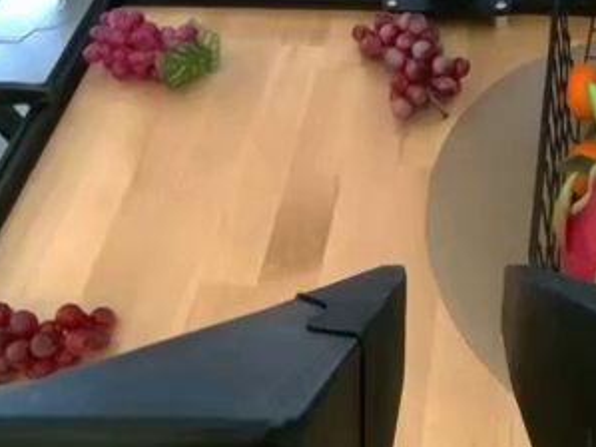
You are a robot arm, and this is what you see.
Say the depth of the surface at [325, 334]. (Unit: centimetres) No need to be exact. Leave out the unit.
6
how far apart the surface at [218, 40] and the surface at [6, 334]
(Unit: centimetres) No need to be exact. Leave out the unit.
33
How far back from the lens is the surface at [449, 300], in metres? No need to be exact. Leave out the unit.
0.47
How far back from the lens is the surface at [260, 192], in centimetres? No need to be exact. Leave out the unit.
56
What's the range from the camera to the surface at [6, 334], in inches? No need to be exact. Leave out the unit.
19
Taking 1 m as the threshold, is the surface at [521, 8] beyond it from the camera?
no
